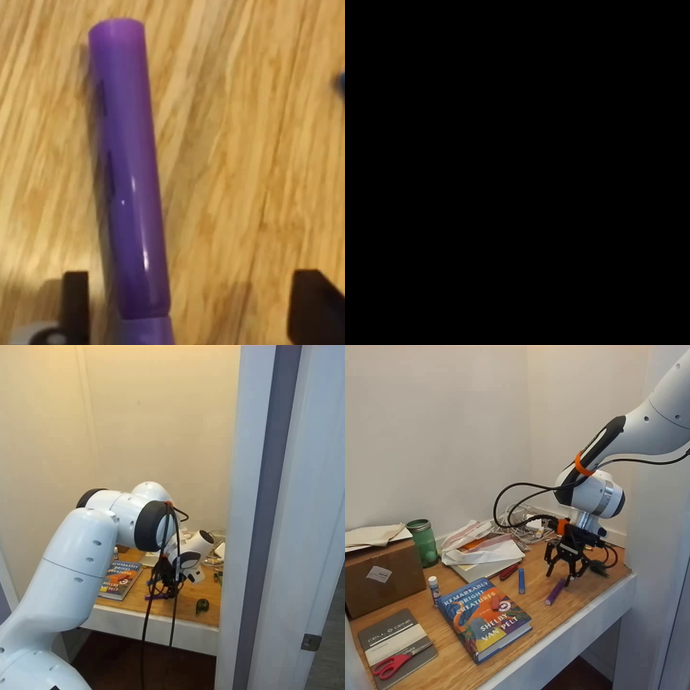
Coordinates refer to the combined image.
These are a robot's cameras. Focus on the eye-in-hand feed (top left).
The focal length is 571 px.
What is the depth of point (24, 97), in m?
0.19
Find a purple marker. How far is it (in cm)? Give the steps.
Position in the image: (135, 192)
Edges: (104, 215), (161, 209)
Size in the image = sqrt((161 - 104)^2 + (215 - 209)^2) = 57 px
Actual size: about 1.8 cm
Distance = focal length * actual size / size in the image = 571 * 1.8 / 57 = 18.0 cm
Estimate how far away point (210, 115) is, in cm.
19.9
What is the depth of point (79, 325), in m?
0.13
